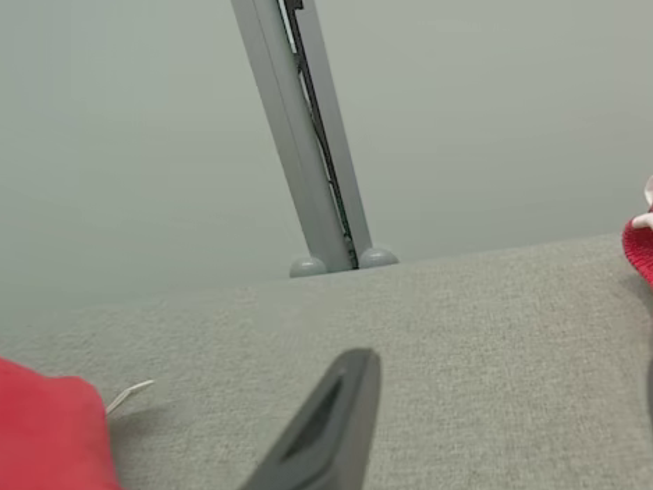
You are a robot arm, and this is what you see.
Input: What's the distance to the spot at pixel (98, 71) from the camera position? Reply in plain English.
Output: The spot at pixel (98, 71) appears at a camera distance of 0.661 m.
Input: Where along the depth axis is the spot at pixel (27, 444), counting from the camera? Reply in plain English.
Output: The camera is separated from the spot at pixel (27, 444) by 0.236 m.
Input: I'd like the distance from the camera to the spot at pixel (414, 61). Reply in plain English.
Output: Along the camera's viewing axis, the spot at pixel (414, 61) is 0.604 m out.
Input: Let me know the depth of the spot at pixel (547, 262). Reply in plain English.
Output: The z-distance from the camera to the spot at pixel (547, 262) is 0.349 m.
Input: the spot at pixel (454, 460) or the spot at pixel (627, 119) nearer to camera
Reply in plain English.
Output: Looking at the spot at pixel (454, 460) and the spot at pixel (627, 119), the camera sits closer to the spot at pixel (454, 460).
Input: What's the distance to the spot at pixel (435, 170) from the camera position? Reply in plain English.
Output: Measured from the camera, the spot at pixel (435, 170) is 0.641 m away.
